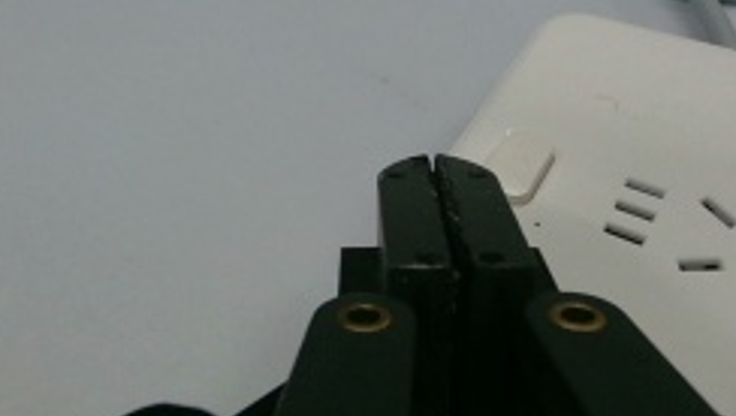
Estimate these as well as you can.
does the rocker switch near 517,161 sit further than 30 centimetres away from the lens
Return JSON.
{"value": false}
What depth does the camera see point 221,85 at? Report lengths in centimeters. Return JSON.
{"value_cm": 21.3}
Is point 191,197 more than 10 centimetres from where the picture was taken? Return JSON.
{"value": true}
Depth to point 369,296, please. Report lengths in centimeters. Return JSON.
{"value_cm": 7.5}
